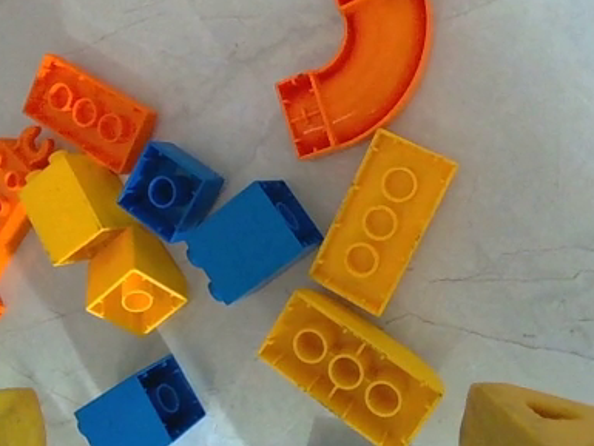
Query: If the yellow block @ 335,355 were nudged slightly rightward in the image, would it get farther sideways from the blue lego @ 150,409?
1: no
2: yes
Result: 2
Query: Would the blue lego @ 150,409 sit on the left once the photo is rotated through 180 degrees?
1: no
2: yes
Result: 1
